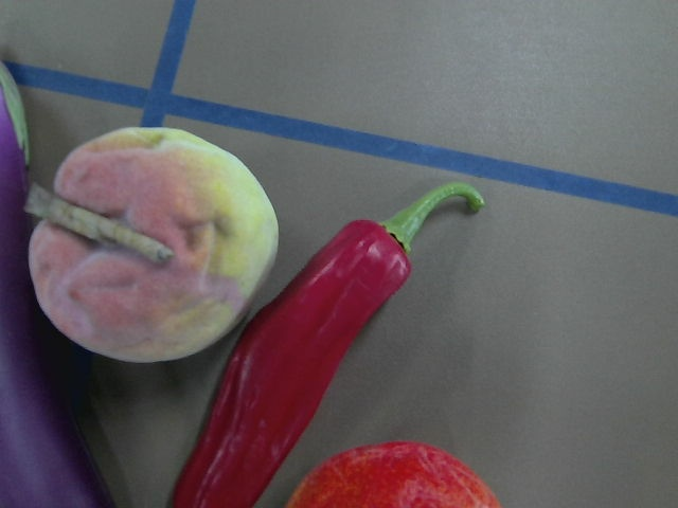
Of the spot at pixel (608,359) and the spot at pixel (49,240), which is a longer way from the camera? Format: JSON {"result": "spot at pixel (608,359)"}
Find the depth of the spot at pixel (515,388). I need it in m. Format: JSON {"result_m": 0.208}
Check whether the distance from the camera to the spot at pixel (211,271) exceeds 0.08m. Format: JSON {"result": true}
From the viewpoint of this shot, is the spot at pixel (580,120) under 0.099m away? Format: JSON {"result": false}
Tell me how far into the scene the spot at pixel (530,196) sits, measured from the camera. I need it in m. Format: JSON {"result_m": 0.221}
dist the spot at pixel (515,388) to the spot at pixel (49,240), in m? Format: JSON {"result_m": 0.187}
What's the depth of the spot at pixel (351,221) in this frame, in m? Format: JSON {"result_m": 0.218}
